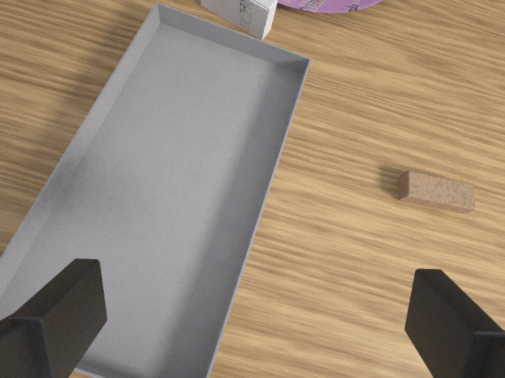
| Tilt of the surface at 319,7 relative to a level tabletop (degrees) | 21 degrees |
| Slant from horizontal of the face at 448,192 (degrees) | 0 degrees |
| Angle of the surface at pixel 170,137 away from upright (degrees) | 90 degrees |
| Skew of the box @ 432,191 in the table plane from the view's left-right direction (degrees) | 10 degrees |
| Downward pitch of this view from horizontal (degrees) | 69 degrees |
